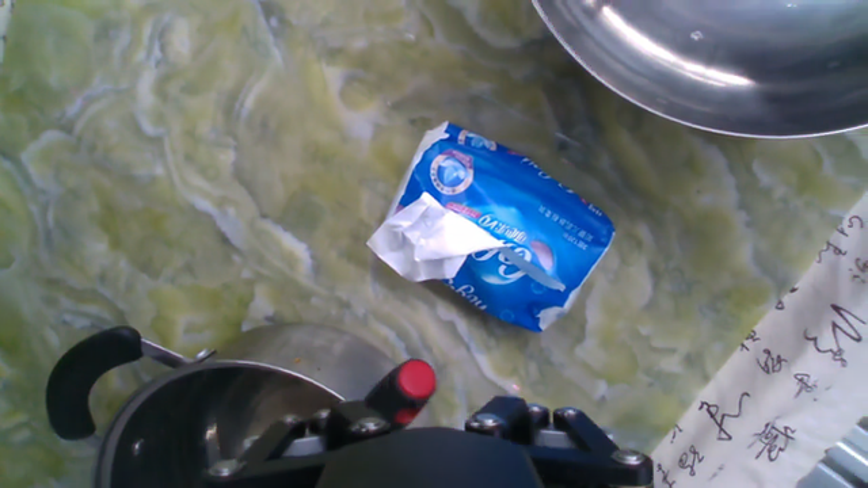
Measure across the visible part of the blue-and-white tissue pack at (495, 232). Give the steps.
Physical span ~ 14.2 cm
Endpoints: (402, 183), (584, 280)
Apparent span = sqrt((584 - 402)**2 + (280 - 183)**2) = 206 px
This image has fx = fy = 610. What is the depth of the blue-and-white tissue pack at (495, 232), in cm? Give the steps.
Distance = focal length * physical span / apparent span = 610 * 14.2 / 206 = 42.0 cm
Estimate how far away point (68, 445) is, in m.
0.547
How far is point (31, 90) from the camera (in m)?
0.473
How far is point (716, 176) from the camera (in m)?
0.449
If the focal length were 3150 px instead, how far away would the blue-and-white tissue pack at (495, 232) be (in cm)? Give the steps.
Distance = focal length * physical span / apparent span = 3150 * 14.2 / 206 = 217.1 cm
